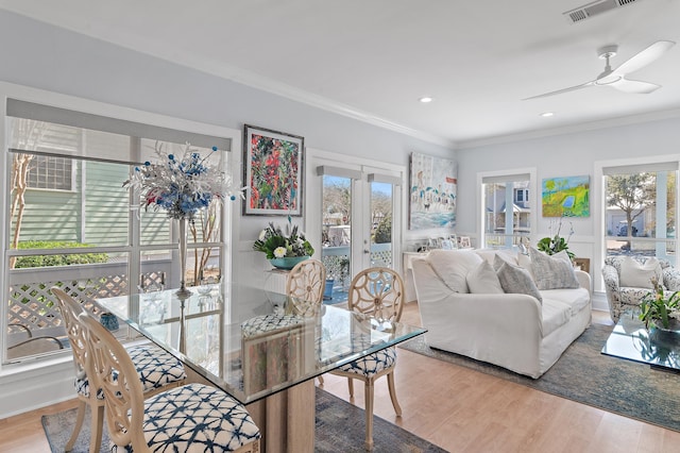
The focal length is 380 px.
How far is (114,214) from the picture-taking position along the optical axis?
2.90 metres

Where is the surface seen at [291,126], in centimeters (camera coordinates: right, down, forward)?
(-51, -106, 399)

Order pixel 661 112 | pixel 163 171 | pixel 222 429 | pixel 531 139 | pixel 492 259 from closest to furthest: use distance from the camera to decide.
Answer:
pixel 222 429 < pixel 163 171 < pixel 492 259 < pixel 661 112 < pixel 531 139

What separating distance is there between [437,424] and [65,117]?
317cm

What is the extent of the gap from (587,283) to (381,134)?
3030 millimetres

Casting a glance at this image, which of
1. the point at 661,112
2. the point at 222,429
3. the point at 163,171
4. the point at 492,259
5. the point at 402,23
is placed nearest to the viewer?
the point at 222,429

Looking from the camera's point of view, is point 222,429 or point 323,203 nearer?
point 222,429

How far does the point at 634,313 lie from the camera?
11.2ft

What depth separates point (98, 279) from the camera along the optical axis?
9.32 feet

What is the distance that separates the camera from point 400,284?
2.35m

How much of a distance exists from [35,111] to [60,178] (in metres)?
0.46

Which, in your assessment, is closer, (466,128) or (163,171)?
(163,171)

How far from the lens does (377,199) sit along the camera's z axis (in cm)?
508

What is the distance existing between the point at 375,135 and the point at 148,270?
10.6ft

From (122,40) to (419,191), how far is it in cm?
414

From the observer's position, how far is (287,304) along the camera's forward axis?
7.63 feet

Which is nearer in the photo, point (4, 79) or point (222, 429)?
point (222, 429)

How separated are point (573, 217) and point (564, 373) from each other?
3129 millimetres

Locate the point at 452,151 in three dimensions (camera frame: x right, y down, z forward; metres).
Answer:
(1.94, -1.29, 6.50)

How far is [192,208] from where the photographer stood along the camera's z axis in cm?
224

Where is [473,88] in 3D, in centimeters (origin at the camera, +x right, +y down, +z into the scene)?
(136, -141, 385)

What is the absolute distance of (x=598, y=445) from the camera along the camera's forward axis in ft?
6.74

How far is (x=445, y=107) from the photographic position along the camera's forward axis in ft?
14.8
